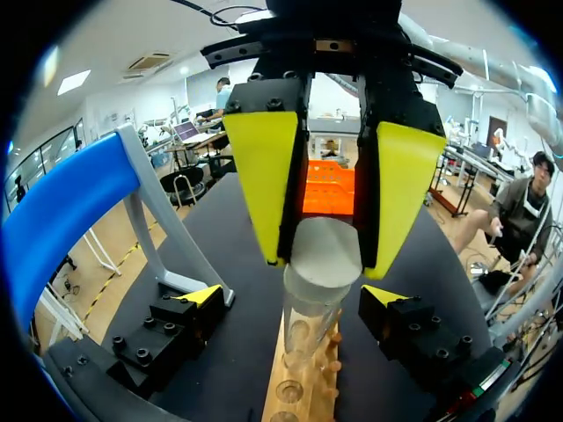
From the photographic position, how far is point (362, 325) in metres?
0.218

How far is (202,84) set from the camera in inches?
163.07

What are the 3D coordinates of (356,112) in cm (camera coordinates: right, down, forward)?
(180.4, -291.7, 427.4)

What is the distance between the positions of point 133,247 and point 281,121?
7.168 feet

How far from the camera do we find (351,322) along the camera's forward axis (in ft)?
0.742

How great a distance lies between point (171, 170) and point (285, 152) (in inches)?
153.63

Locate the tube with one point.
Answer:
[321, 265]

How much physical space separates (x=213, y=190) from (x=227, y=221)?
20.4cm

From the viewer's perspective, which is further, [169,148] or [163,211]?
[169,148]

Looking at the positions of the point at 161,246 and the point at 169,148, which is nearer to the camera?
the point at 161,246

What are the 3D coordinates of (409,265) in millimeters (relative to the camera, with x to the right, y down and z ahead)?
(227, 88, 297)

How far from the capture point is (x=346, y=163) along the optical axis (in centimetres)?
217.6

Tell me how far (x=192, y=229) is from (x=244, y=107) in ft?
1.353

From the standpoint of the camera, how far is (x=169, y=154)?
12.897 ft

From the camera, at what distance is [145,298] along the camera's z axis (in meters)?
0.245

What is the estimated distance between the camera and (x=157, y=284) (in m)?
0.274

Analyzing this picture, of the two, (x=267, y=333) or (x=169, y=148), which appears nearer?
(x=267, y=333)

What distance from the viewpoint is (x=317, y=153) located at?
1700 millimetres
